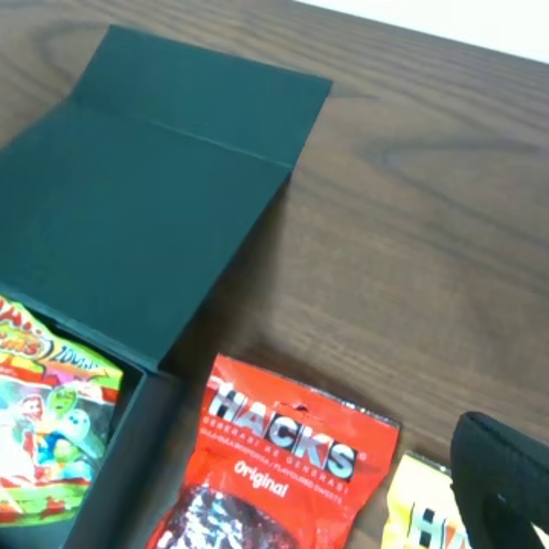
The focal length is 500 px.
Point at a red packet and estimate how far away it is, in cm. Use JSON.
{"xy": [293, 450], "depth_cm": 28.0}
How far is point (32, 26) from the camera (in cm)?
45.1
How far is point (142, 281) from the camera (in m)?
0.27
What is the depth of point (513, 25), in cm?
33.0
